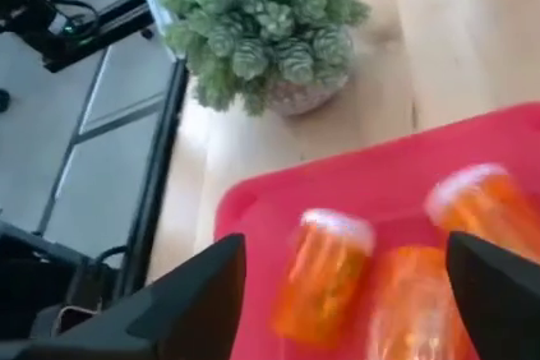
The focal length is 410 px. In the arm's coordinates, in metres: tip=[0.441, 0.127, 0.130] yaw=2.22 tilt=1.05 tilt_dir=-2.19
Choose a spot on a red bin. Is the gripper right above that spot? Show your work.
Red bin: at (420, 142)
Spot straight below the gripper: (438, 330)
Error right in the picture ≈ 0.011 m, after correcting for the viewing angle (in raw pixels, the point is left of the landing spot)
Error up in the picture ≈ 0.084 m
Picture right, in the arm's axes = (cos(yaw), sin(yaw)) = (cos(2.22), sin(2.22)) = (-0.605, 0.797)
Picture up, in the arm's axes = (-sin(yaw), cos(yaw)) = (-0.797, -0.605)
Move = error right × picture right + error up × picture up = 0.011 × (-0.605, 0.797) + 0.084 × (-0.797, -0.605) = (-0.074, -0.042) m
Goal = tip + move = (0.441, 0.127) + (-0.074, -0.042) = (0.367, 0.085) m
Distance to move = √((-0.074)² + (-0.042)²) = 0.085 m
Lined up (within 0.02 m)? 0.085 ≥ 0.02, so no
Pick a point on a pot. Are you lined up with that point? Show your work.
Pot: at (307, 95)
Spot straight below the gripper: (438, 330)
Error right in the picture ≈ -0.062 m
Error up in the picture ≈ 0.168 m
Picture right, in the arm's axes = (cos(yaw), sin(yaw)) = (cos(2.22), sin(2.22)) = (-0.605, 0.797)
Picture up, in the arm's axes = (-sin(yaw), cos(yaw)) = (-0.797, -0.605)
Move = error right × picture right + error up × picture up = -0.062 × (-0.605, 0.797) + 0.168 × (-0.797, -0.605) = (-0.096, -0.151) m
Goal = tip + move = (0.441, 0.127) + (-0.096, -0.151) = (0.345, -0.024) m
Distance to move = √((-0.096)² + (-0.151)²) = 0.179 m
Lined up (within 0.02 m)? 0.179 ≥ 0.02, so no
